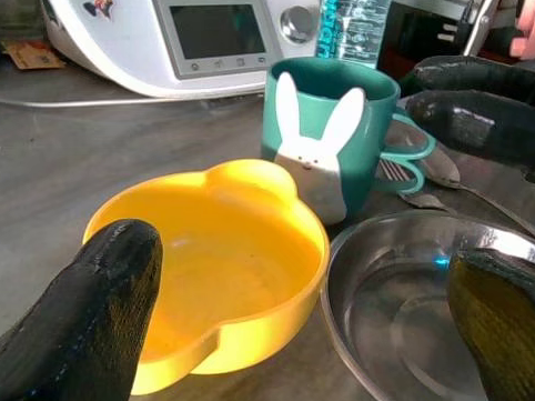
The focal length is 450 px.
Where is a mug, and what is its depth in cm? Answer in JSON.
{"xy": [330, 109], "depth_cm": 23.9}
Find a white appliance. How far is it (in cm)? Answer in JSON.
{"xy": [174, 29], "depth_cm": 41.0}
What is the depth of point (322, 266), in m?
0.19
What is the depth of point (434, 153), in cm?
37.7
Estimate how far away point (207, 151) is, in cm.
36.9
